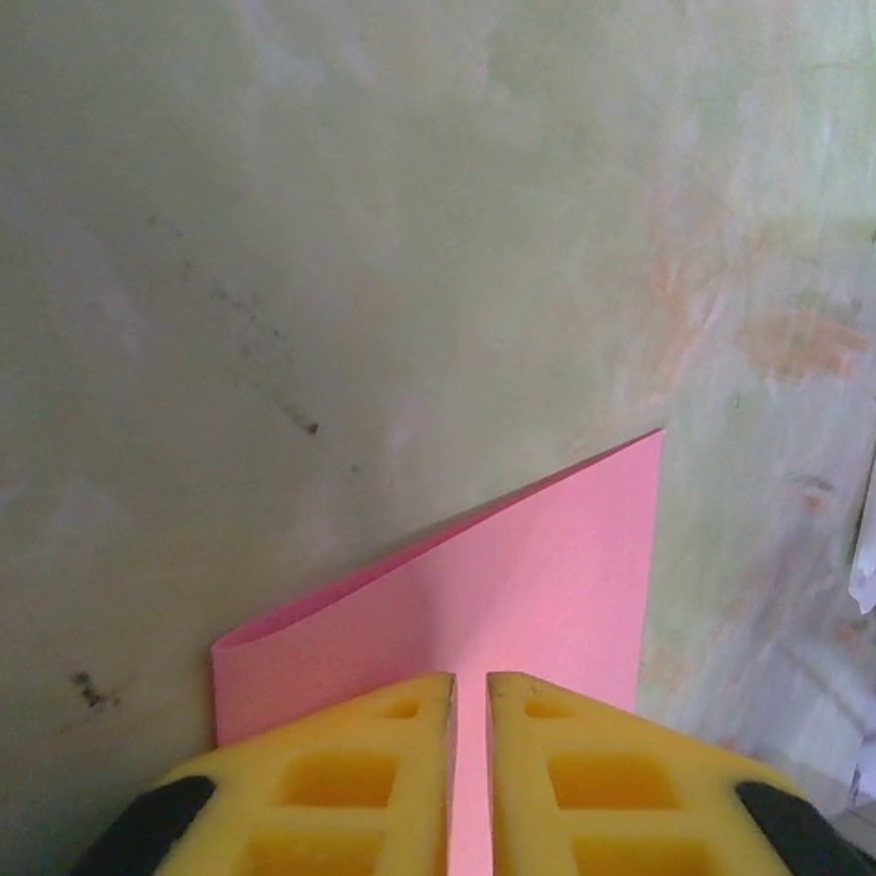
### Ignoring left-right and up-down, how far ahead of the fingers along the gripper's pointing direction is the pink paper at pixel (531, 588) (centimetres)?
2.0 centimetres

